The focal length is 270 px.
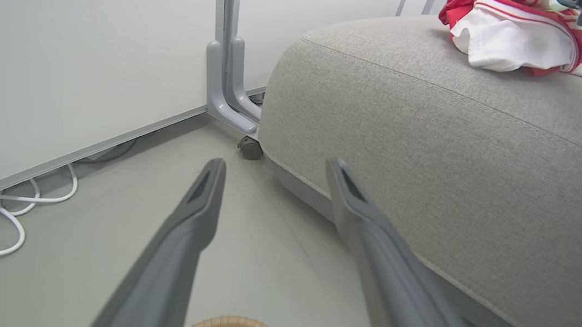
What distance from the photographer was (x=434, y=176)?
32.3cm

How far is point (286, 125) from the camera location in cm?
44.9

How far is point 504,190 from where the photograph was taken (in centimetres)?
28.3

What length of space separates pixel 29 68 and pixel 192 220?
0.488 m

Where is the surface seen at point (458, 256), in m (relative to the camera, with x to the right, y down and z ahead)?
(0.209, 0.116, 0.342)

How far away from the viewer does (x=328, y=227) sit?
1.838 ft

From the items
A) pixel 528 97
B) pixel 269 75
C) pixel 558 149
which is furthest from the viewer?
pixel 269 75

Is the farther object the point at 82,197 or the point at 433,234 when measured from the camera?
the point at 82,197

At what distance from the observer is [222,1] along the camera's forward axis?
1.868ft

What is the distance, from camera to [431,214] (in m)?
0.344

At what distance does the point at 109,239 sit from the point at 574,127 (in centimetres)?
64.7

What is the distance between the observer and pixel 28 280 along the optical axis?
1.247 feet

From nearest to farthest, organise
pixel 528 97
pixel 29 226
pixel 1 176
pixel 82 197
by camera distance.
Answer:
pixel 528 97 → pixel 1 176 → pixel 29 226 → pixel 82 197

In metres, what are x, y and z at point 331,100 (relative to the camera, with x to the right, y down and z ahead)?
(0.058, -0.089, 0.375)

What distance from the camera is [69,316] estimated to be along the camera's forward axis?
36.0 centimetres

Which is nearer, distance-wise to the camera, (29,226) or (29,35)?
(29,35)

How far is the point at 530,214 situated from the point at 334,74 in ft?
0.893

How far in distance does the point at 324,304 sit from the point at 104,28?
0.579 meters

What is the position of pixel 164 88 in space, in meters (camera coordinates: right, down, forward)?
(-0.277, -0.165, 0.569)

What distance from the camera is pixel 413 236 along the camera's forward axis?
1.224 ft

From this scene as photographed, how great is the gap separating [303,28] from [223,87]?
0.343 m

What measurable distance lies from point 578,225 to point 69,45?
68.4cm

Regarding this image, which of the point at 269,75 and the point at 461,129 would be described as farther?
the point at 269,75
